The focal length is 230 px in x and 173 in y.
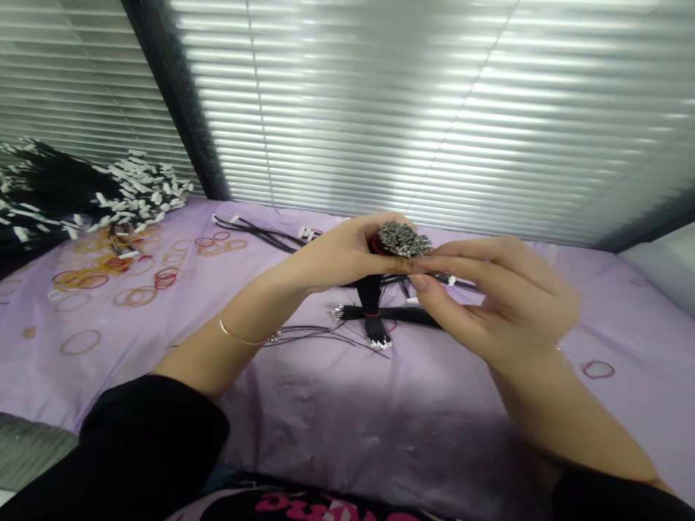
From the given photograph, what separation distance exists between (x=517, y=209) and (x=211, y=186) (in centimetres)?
76.9

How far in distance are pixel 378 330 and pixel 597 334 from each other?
14.46 inches

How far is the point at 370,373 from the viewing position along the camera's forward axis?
0.31 m

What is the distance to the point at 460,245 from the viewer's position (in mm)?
151

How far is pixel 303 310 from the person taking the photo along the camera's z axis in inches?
14.72

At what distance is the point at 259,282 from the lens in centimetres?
17.5

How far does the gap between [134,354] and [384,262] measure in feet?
1.20

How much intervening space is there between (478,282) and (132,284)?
1.650 feet

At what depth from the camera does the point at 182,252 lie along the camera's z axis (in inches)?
16.99

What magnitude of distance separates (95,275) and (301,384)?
1.445 ft

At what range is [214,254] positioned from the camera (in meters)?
0.44

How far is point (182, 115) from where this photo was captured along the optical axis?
16.70 inches

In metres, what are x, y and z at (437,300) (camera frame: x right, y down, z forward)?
(0.054, 0.032, 0.146)

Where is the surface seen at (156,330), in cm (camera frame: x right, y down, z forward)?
(-27.7, 13.6, 30.1)

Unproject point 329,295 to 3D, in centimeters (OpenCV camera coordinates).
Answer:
(-3.3, 8.2, 40.6)

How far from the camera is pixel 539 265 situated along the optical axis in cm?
13.8

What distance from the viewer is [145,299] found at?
1.121ft

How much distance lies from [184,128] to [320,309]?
57.1 centimetres
